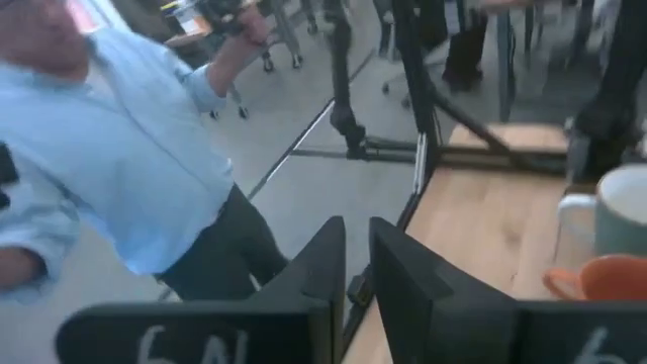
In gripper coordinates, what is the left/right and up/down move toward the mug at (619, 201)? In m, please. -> Right: 0.346 metres, down: 0.104 metres
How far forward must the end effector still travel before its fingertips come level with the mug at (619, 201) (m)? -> Roughly 0.268 metres
